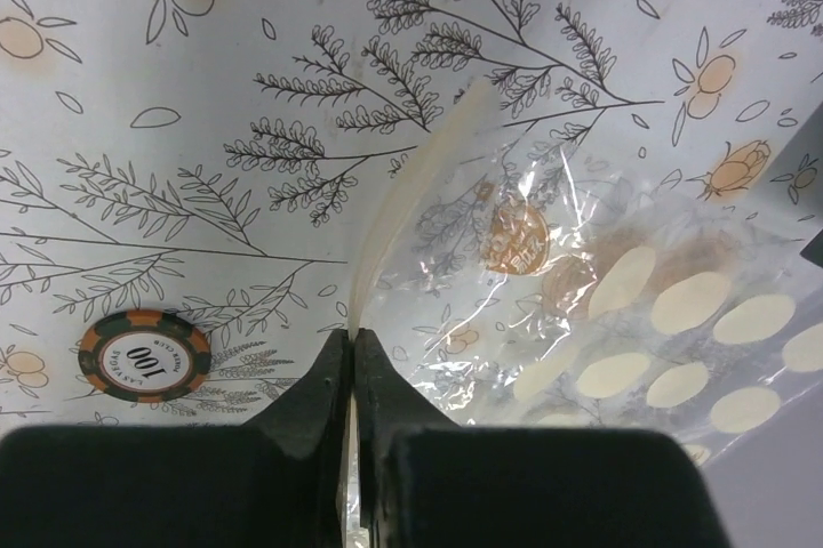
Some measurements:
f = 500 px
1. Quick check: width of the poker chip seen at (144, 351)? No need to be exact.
about 40 millimeters
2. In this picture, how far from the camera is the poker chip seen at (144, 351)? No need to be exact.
about 157 millimeters
